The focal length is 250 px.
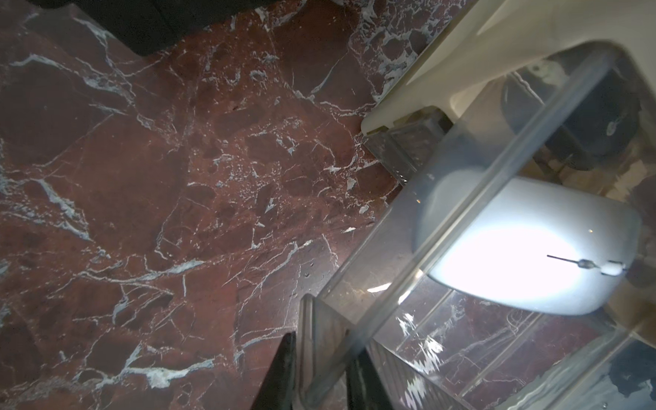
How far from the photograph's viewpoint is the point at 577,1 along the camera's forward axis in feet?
0.243

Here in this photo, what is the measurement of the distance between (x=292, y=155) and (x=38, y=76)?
0.782 ft

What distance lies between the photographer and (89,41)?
0.223 meters

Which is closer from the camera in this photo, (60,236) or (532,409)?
(60,236)

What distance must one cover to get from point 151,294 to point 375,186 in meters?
0.261

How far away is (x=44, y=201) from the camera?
0.226 meters

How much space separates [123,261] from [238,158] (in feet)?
0.487

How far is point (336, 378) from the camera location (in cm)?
7.7

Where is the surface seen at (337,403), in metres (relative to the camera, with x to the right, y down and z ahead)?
(0.003, 0.054, 0.074)

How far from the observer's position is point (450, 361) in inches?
12.99

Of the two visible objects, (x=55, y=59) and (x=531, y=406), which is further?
(x=531, y=406)

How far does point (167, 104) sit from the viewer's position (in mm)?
240

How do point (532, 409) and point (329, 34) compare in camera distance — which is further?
point (532, 409)

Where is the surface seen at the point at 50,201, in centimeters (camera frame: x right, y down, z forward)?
(-26.2, -0.3, 22.8)

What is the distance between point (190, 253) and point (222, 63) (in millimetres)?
185

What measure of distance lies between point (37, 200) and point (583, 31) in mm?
381

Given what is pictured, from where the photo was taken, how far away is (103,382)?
25.0 centimetres

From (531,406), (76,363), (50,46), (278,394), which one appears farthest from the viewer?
(531,406)

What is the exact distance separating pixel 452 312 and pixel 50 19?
1.670 feet

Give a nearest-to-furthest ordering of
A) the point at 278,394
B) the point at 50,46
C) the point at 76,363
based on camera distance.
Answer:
the point at 278,394
the point at 50,46
the point at 76,363

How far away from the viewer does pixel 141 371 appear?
256 millimetres

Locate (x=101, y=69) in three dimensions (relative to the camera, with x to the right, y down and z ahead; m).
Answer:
(-0.214, -0.120, 0.227)

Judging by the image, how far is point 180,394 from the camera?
0.266 metres
